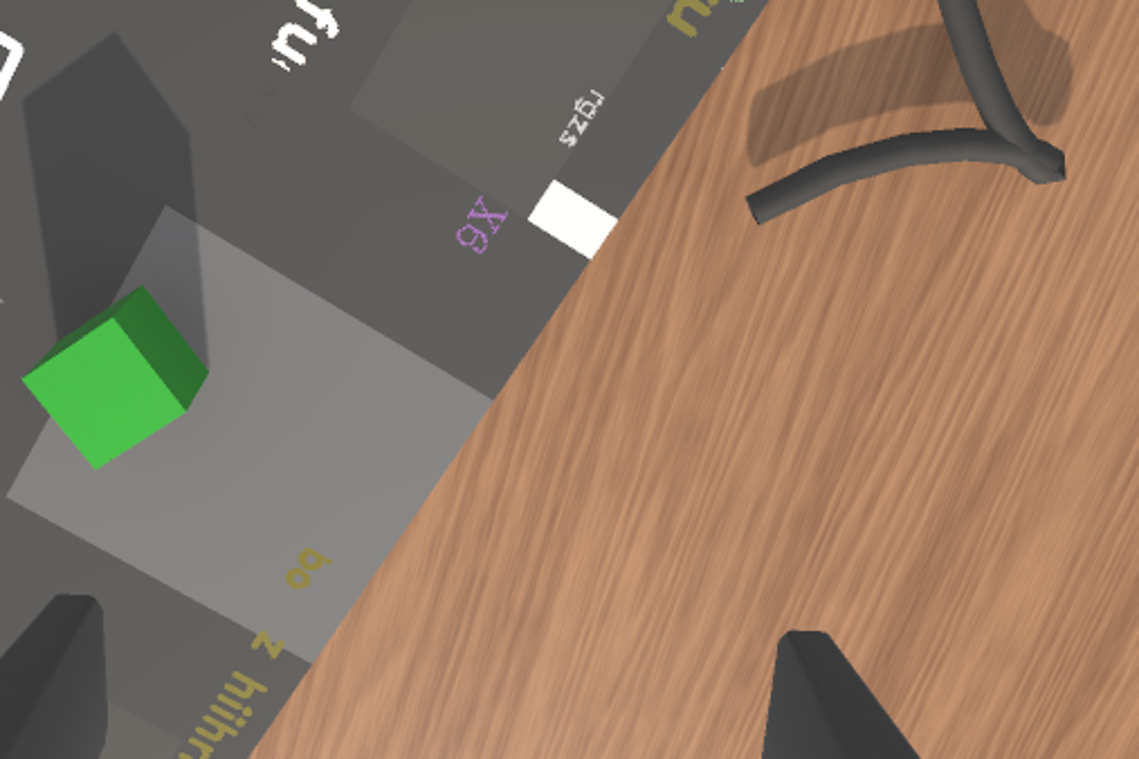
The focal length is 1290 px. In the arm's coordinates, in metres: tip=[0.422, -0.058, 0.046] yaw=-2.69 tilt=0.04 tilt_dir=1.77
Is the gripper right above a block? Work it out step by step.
Block: at (117, 378)
Spot straight below the gripper: (460, 280)
Error right in the image ≈ -0.054 m
Error up in the image ≈ -0.014 m
Image right, in the arm's axes = (cos(yaw), sin(yaw)) = (cos(-2.69), sin(-2.69)) = (-0.900, -0.436)
Image up, in the arm's axes = (-sin(yaw), cos(yaw)) = (0.436, -0.900)
Move = error right × image right + error up × image up = -0.054 × (-0.900, -0.436) + (-0.014) × (0.436, -0.900) = (0.042, 0.036) m
New position = tip + move = (0.422, -0.058) + (0.042, 0.036) = (0.464, -0.022) m
Distance to move = √(0.042² + 0.036²) = 0.055 m
Lined up (within 0.02 m)? 0.055 ≥ 0.02, so no
